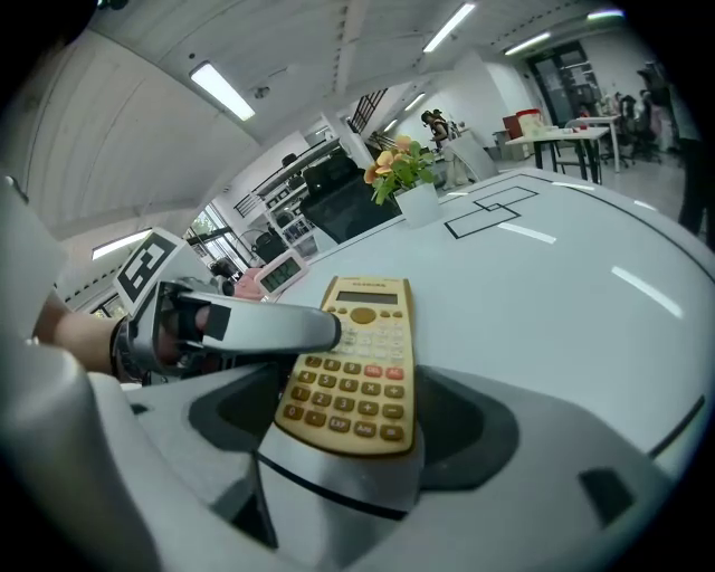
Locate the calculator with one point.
(x=359, y=368)
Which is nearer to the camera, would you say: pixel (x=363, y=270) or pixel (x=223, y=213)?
Looks like pixel (x=363, y=270).
